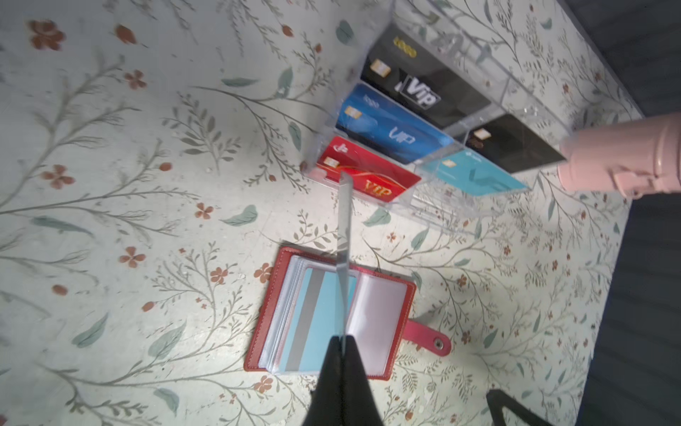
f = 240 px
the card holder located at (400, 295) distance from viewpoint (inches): 10.2
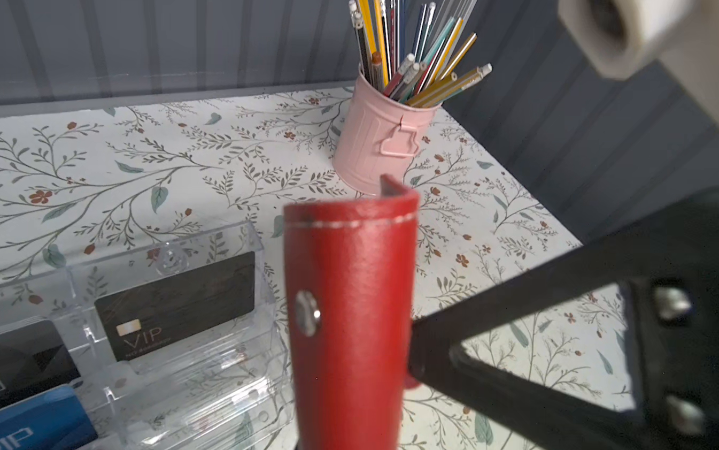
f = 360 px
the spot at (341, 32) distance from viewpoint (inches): 22.3
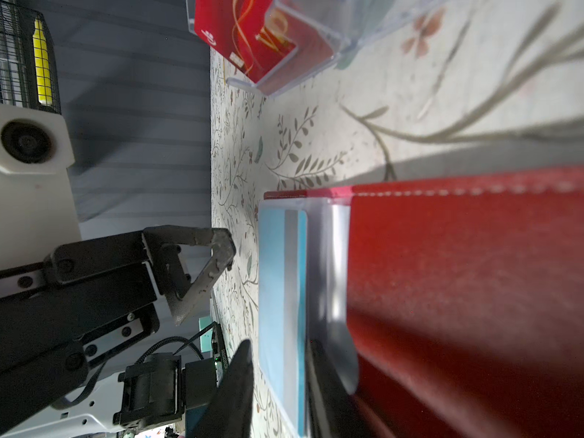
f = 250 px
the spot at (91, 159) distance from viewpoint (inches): 20.9
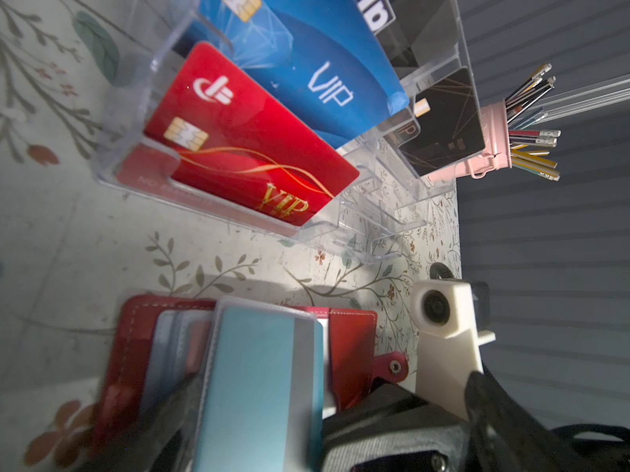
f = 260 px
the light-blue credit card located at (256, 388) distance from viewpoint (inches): 4.3
